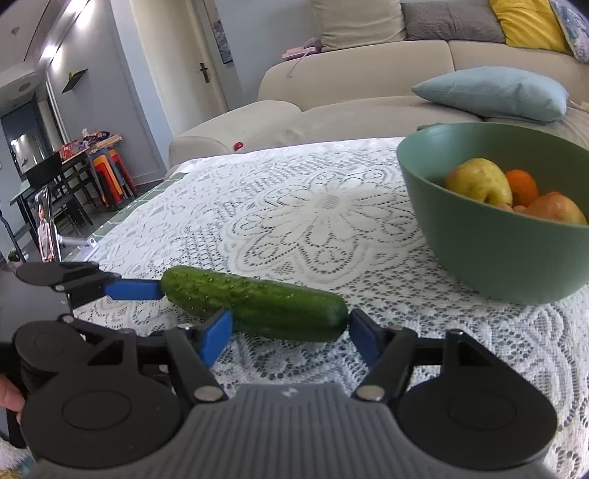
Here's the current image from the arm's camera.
1. Would you say the cucumber at column 272, row 310 is narrower than 67 mm? Yes or no?
Yes.
2. Judging by the photo, is the cucumber at column 272, row 310 more to the left or more to the right than the yellow apple at column 477, row 178?
Left.
3. Which direction, right or left, gets the bowl at column 512, row 257 over to the cucumber at column 272, row 310?
Left.
